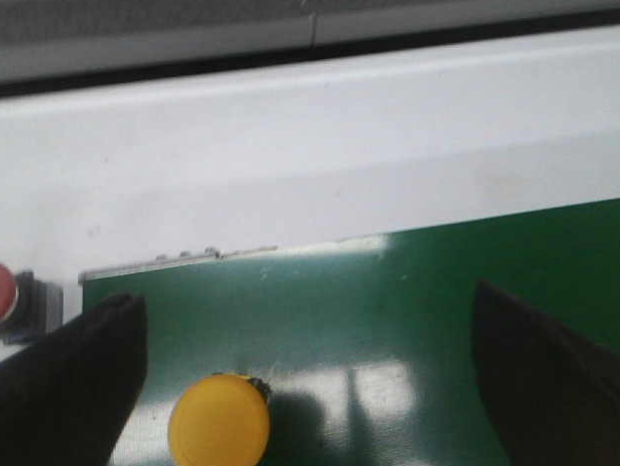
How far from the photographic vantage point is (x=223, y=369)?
10.42 inches

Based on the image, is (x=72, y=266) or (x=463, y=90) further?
(x=463, y=90)

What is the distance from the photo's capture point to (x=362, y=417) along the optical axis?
25.9cm

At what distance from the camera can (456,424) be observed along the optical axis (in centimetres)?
25.9

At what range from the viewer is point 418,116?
391mm

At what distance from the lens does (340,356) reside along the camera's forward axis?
26.8 cm

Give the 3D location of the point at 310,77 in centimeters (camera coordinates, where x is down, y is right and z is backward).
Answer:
(-12.7, 0.0, -39.8)

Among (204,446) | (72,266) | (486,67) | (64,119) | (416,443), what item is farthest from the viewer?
(486,67)

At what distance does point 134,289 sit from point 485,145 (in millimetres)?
279

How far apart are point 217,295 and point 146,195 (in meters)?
0.128

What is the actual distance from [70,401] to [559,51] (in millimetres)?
452

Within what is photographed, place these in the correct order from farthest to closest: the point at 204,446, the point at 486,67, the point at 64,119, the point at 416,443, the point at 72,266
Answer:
1. the point at 486,67
2. the point at 64,119
3. the point at 72,266
4. the point at 416,443
5. the point at 204,446

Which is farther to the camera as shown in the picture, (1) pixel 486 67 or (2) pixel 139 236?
(1) pixel 486 67

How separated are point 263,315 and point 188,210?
0.407 ft

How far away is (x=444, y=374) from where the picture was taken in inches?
10.49

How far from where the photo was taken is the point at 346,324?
27.3 centimetres

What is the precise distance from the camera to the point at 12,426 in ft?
0.218

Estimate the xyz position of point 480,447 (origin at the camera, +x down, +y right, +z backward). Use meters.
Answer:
(0.108, 0.086, -0.255)

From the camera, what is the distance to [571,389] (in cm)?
8.0

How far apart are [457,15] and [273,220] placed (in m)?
0.218

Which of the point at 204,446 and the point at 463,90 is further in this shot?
the point at 463,90

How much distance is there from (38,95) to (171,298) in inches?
9.01

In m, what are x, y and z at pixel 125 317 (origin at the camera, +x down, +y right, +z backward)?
(0.017, -0.038, -0.102)
